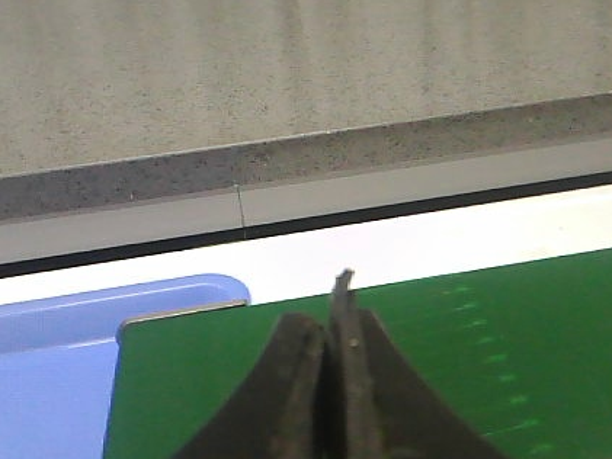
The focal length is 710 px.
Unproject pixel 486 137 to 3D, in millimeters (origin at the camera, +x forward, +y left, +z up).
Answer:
(586, -149, 76)

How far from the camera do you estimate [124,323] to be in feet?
1.427

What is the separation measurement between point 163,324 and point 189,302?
91mm

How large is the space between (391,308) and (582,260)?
0.123 meters

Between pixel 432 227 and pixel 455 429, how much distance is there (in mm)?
532

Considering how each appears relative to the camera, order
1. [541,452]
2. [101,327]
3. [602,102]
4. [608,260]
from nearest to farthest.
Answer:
[541,452] → [608,260] → [101,327] → [602,102]

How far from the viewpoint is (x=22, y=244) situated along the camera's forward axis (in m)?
0.593

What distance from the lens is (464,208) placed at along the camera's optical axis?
0.621 m

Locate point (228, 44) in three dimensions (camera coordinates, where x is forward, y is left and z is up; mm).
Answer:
(752, 81, 196)

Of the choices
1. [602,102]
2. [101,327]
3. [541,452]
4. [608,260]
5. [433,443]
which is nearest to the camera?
[433,443]

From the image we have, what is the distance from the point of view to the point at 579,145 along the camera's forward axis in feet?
1.979

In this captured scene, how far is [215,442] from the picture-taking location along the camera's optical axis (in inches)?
2.95

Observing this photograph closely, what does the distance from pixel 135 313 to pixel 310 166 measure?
0.178m

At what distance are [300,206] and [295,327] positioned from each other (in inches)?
19.76

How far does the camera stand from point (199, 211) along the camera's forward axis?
1.957ft

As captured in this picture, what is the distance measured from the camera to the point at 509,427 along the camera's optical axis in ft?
1.135

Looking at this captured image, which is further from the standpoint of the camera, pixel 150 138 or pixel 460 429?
pixel 150 138

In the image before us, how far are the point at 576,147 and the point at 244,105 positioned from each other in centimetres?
28.6

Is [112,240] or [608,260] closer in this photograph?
[608,260]

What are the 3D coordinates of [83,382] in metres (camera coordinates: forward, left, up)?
(0.493, 0.149, -0.102)

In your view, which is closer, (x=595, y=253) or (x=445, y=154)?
(x=595, y=253)

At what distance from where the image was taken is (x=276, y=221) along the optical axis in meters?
0.612

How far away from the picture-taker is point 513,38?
0.686 metres
